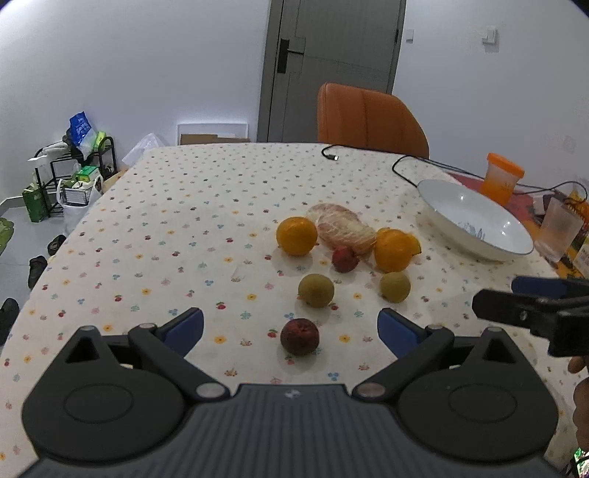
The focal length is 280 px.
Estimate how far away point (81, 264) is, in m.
0.21
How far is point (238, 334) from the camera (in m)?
0.18
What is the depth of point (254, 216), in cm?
31.6
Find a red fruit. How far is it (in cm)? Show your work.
Location: (344, 261)
Edge pixels: (335, 248), (351, 270)
Apparent size = √((351 − 335)² + (270 − 248)²) = 27 px
Physical size ≈ 2.5 cm
Distance = focal length × physical size / apparent size = 280 × 2.5 / 27 = 25.9 cm
